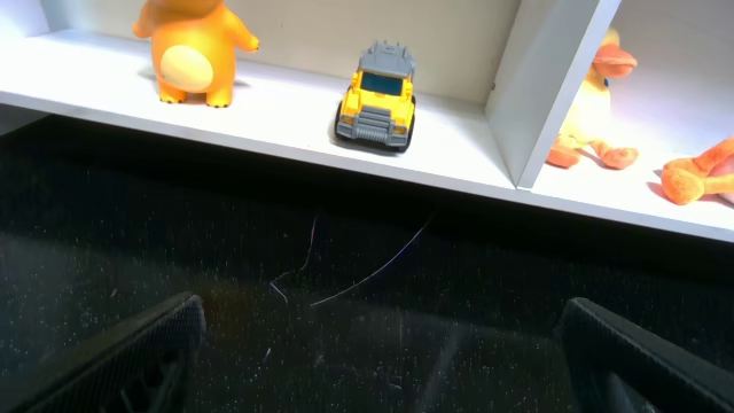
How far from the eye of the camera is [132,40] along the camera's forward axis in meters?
0.454

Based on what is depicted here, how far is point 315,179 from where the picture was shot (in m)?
0.433

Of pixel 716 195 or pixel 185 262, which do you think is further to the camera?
pixel 716 195

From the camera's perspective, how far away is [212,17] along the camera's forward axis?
0.294 m

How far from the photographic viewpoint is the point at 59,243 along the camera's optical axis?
0.976ft

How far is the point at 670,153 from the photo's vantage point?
15.91 inches

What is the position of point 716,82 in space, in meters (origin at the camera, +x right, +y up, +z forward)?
(0.365, 0.128, 0.377)

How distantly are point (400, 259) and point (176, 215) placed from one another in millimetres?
214

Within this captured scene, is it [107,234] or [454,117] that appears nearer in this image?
[107,234]

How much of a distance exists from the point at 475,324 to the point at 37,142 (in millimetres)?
491

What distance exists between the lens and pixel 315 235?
1.161ft

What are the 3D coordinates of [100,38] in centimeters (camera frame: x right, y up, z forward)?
(-31.2, 20.4, 44.4)

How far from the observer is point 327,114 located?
358mm

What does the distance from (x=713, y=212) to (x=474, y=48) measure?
0.267m

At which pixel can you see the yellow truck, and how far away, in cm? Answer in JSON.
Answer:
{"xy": [376, 98], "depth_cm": 28.5}

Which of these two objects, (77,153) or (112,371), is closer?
(112,371)

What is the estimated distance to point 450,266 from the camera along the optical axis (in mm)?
347

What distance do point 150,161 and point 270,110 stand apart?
168 mm
